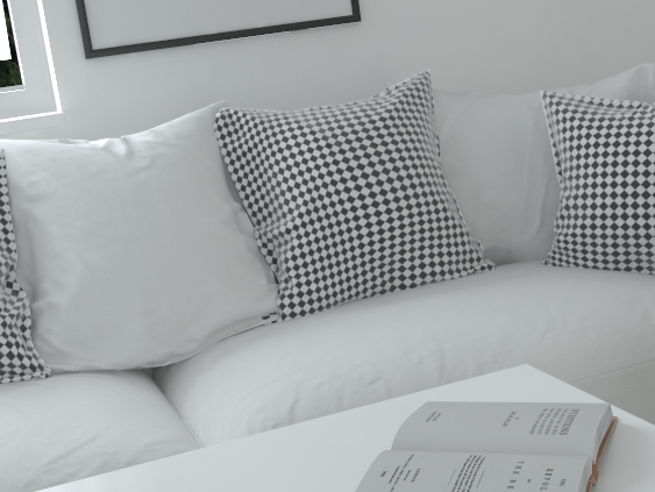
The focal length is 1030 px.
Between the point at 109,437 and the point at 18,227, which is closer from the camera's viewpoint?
the point at 109,437

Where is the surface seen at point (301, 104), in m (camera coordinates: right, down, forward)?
(-0.07, -0.37, 2.69)

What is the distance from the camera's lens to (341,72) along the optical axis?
2713mm

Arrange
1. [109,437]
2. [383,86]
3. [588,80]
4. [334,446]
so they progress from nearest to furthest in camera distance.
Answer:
[334,446] < [109,437] < [383,86] < [588,80]

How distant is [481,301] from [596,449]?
903 millimetres

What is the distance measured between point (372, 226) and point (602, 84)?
658 mm

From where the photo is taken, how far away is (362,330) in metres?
1.93

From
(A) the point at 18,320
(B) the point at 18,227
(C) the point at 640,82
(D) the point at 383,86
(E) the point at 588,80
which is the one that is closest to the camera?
(A) the point at 18,320

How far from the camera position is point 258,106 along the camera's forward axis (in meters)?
2.65

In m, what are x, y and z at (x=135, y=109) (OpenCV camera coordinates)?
(-0.48, -0.34, 2.55)

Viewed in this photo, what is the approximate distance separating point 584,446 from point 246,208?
4.09 ft

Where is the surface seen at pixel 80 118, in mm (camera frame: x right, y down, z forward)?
(-602, -313, 2506)

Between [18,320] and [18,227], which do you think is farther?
[18,227]

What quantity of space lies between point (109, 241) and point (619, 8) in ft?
5.65

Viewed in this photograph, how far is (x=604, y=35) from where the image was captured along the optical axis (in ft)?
9.73

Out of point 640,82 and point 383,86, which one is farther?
point 383,86

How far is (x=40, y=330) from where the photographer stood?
1.99m

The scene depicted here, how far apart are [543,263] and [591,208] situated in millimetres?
189

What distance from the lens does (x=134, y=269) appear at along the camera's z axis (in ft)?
6.61

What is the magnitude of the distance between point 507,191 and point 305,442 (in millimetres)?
1168

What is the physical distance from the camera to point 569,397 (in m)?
1.33

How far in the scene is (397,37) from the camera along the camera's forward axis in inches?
108

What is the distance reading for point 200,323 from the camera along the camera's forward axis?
2045mm
